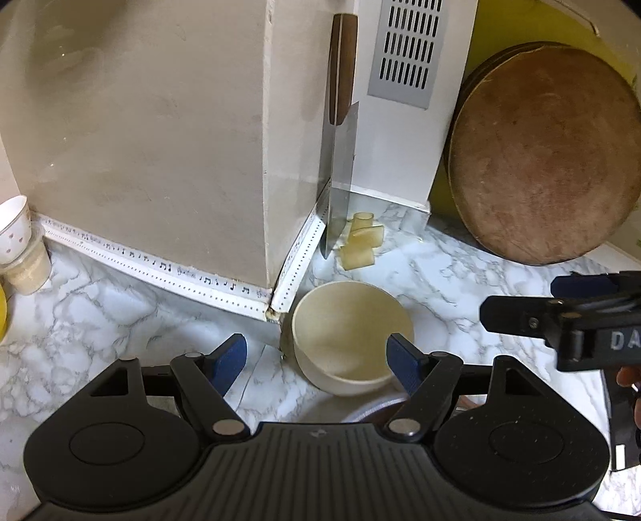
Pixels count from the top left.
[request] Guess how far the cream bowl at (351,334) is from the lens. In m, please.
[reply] Approximately 0.322 meters.
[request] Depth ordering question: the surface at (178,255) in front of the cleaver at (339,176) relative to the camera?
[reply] Yes.
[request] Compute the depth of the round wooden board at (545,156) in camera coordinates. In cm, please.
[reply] Approximately 31.1 centimeters.
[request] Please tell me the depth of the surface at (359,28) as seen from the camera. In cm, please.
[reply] Approximately 28.3 centimeters.
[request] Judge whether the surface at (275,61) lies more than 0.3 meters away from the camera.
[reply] No.
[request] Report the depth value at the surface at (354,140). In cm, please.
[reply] Approximately 37.6 centimeters.
